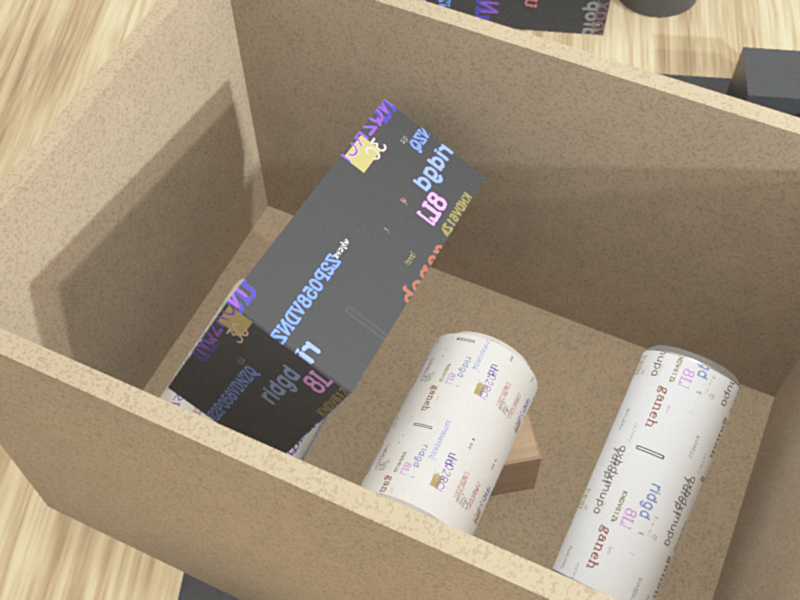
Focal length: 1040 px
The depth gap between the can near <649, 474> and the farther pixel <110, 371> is 8.7 centimetres.
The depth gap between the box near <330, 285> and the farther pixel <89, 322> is 8.6 centimetres.
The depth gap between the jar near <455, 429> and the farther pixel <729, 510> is 8.8 centimetres.
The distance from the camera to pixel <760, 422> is 63.8 centimetres.
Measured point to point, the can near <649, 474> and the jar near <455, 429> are 9.9 centimetres apart.
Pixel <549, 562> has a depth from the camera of 59.2 centimetres.
